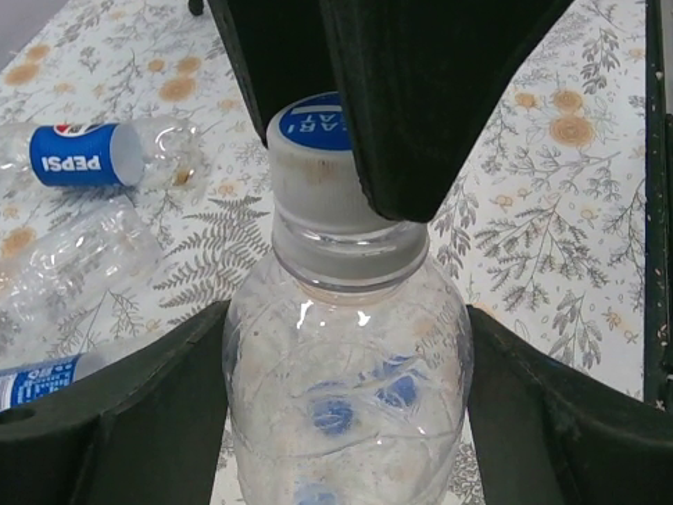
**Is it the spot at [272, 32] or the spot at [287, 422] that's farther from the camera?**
the spot at [287, 422]

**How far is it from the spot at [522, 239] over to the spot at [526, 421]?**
36.7 centimetres

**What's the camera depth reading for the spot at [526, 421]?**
8.9 centimetres

